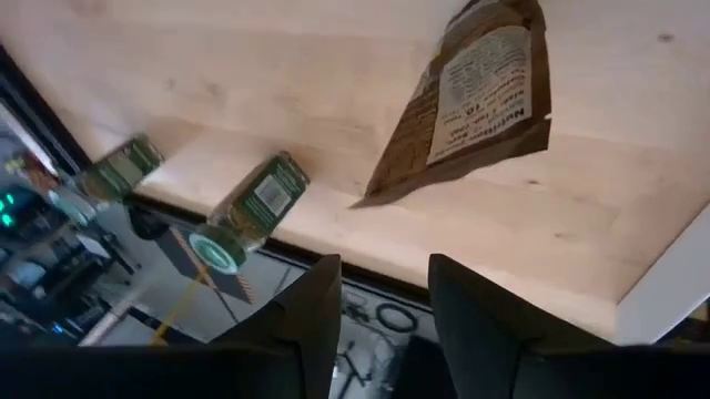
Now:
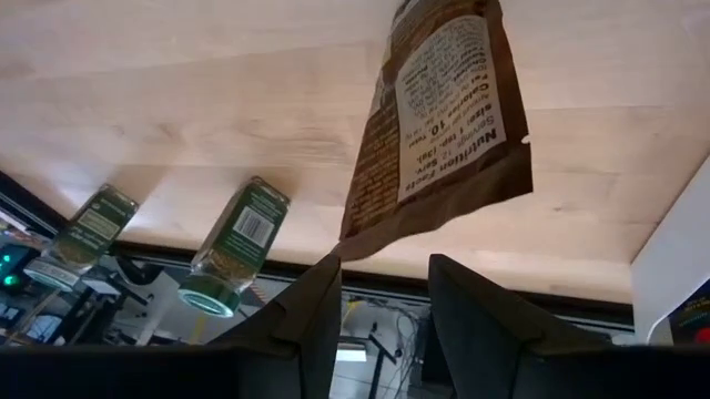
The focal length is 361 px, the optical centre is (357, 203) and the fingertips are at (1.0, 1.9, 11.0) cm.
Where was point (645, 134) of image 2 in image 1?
[650, 176]
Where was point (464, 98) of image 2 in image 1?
[501, 85]
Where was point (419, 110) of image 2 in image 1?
[459, 95]
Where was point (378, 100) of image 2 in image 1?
[421, 88]
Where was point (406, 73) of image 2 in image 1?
[452, 66]
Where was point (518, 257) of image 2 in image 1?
[513, 278]
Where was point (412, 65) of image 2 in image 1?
[459, 60]
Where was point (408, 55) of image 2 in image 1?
[457, 53]
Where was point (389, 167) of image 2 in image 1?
[422, 139]
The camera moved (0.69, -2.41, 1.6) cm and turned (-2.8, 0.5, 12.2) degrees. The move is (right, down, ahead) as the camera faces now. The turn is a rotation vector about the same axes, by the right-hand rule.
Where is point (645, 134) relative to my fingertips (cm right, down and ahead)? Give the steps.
Match in image 1: (650, 176)
Lens distortion: small
With the camera's turn undone = (650, 176) rotated by (2.8, -0.5, -12.2) degrees = (633, 97)
Disparity in y = 97 - 134 = -37 px
Pixels from centre = 97 - 203 = -106 px
Depth = (focal length × move down - pixels from centre × move ahead) / disparity = (361 × (-2.41) - (-106) × 1.6) / (-37) = (-870.01 - (-169.6)) / (-37) = -700.41 / (-37) = 18.9 cm
Right of the camera ≈ 15.3 cm
Down from the camera ≈ -3.7 cm
From the fingertips = (right, down, depth) - fingertips = (15.3, -3.7, 18.9) - (1.0, 1.9, 11.0) = (14.3, -5.6, 7.9) cm
Would closing now pinch that exact spot? no
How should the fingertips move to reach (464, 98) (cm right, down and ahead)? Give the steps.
Match in image 1: (501, 85)
Lens distortion: small
With the camera's turn undone = (501, 85) rotated by (2.8, -0.5, -12.2) degrees = (470, 38)
Disparity in y = 38 - 98 = -60 px
Pixels from centre = 38 - 203 = -165 px
Depth = (focal length × move down - pixels from centre × move ahead) / disparity = (361 × (-2.41) - (-165) × 1.6) / (-60) = (-870.01 - (-264)) / (-60) = -606.01 / (-60) = 10.1 cm
Right of the camera = (x - centre x) × depth / focal length = (464 - 357) × 10.1 / 361 = 3.0 cm
Down from the camera = (y - centre y) × depth / focal length = (98 - 203) × 10.1 / 361 = -2.9 cm
From the fingertips = (right, down, depth) - fingertips = (3.0, -2.9, 10.1) - (1.0, 1.9, 11.0) = (2.0, -4.8, -0.9) cm
Would closing now pinch that exact spot? no
